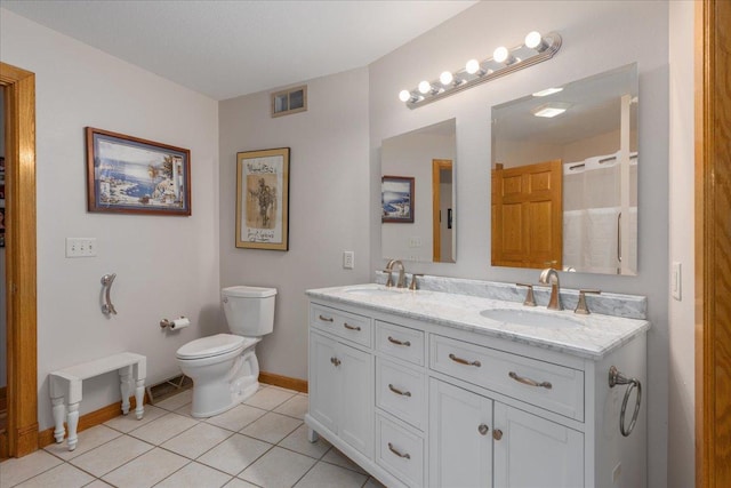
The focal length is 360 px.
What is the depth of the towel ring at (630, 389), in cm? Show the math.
Opposite edges: (612, 366), (629, 436)
Physical size: about 22.6 cm
Apparent size = sqrt((629 - 612)^2 + (436 - 366)^2) = 72 px
Depth = focal length * physical size / apparent size = 360 * 22.6 / 72 = 113.0 cm
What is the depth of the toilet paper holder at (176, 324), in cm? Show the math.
Opposite edges: (160, 326), (190, 321)
Physical size: about 23.0 cm
Apparent size = sqrt((190 - 160)^2 + (326 - 321)^2) = 30 px
Depth = focal length * physical size / apparent size = 360 * 23.0 / 30 = 276.0 cm
